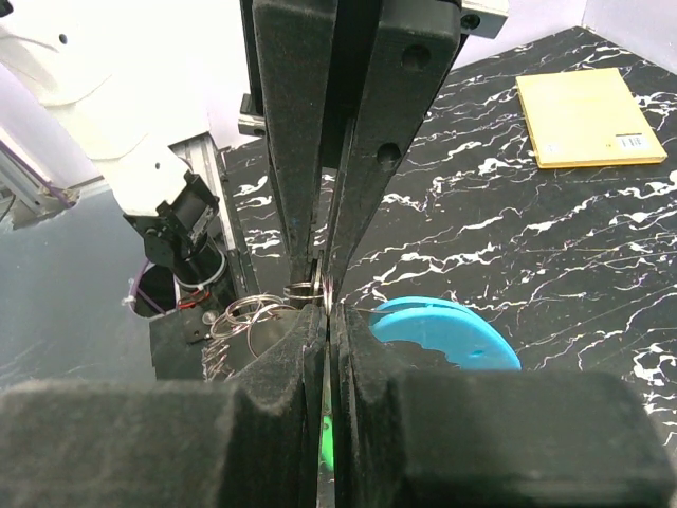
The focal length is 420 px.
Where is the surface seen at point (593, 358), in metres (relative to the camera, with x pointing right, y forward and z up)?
(0.241, 0.390, -0.095)

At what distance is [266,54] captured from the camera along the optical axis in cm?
11.4

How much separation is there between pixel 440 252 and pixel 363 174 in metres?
0.376

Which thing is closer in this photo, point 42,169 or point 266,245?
point 266,245

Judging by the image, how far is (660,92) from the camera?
612 mm

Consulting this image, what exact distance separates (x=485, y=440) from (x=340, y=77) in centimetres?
11.7

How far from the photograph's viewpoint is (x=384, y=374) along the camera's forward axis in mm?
83

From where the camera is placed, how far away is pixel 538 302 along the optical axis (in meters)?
0.436

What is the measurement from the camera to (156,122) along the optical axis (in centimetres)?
70.1

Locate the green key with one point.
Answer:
[323,441]

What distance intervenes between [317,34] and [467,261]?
16.14 inches

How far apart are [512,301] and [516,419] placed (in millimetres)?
446

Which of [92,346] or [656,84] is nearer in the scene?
[92,346]

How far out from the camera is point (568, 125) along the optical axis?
58.4 cm

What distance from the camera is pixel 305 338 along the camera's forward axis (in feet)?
0.350

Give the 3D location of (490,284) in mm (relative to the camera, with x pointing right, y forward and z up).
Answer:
(167, 460, -29)

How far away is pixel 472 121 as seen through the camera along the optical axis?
64.5 centimetres

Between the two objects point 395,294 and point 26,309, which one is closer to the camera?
point 395,294
